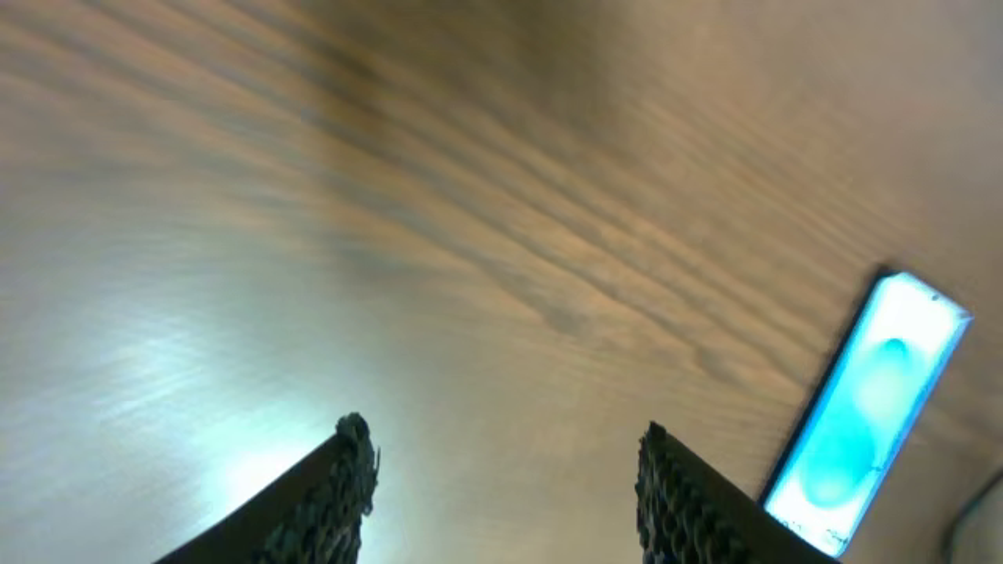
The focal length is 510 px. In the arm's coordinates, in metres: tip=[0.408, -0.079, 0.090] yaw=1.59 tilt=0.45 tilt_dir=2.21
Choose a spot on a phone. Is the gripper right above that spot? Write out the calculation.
Phone: pixel (906, 326)
Spot straight below the gripper: (403, 320)
Gap right in the picture ≈ 0.274 m
Gap up in the picture ≈ -0.026 m
Picture right, in the arm's axes = (cos(yaw), sin(yaw)) = (cos(1.59), sin(1.59)) = (-0.019, 1.000)
Picture up, in the arm's axes = (-sin(yaw), cos(yaw)) = (-1.000, -0.019)
Move = gap right × picture right + gap up × picture up = 0.274 × (-0.019, 1.000) + (-0.026) × (-1.000, -0.019) = (0.021, 0.274) m
New position = tip + move = (0.408, -0.079) + (0.021, 0.274) = (0.429, 0.195) m
Length of the move = √(0.021² + 0.274²) = 0.275 m
Lined up (within 0.02 m)? 0.275 ≥ 0.02, so no
